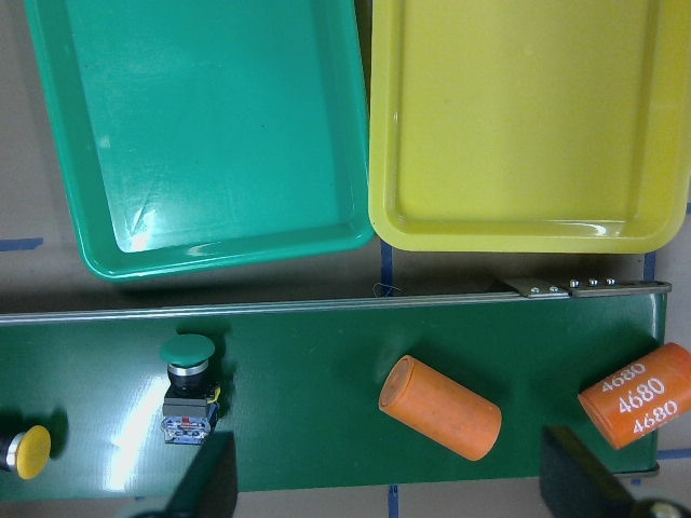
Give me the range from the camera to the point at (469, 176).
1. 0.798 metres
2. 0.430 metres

2. 0.430 metres

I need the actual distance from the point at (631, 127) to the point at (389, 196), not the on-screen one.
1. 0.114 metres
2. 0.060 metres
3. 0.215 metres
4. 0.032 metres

3. 0.215 metres

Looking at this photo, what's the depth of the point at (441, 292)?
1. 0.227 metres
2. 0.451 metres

2. 0.451 metres

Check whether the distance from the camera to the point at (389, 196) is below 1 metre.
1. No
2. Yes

2. Yes

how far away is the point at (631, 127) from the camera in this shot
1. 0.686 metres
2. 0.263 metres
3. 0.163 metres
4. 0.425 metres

4. 0.425 metres

